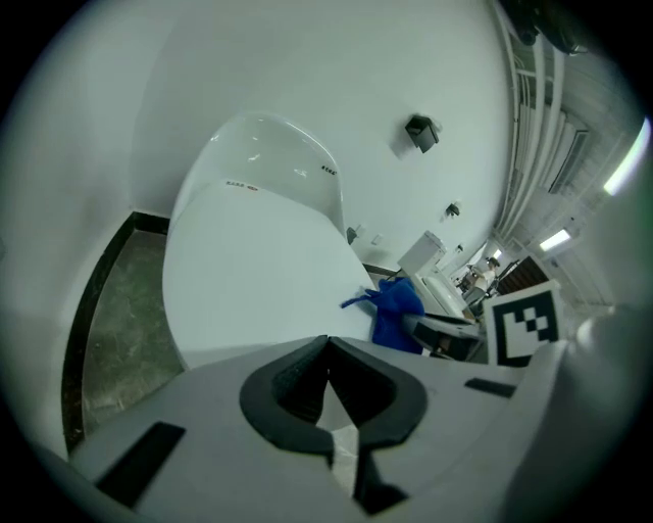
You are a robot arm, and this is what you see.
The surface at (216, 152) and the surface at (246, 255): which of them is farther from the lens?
surface at (216, 152)
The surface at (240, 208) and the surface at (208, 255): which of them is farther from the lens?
surface at (240, 208)
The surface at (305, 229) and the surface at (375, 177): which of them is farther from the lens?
surface at (375, 177)
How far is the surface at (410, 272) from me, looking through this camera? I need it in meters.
1.016
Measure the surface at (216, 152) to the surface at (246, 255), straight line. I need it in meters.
0.234
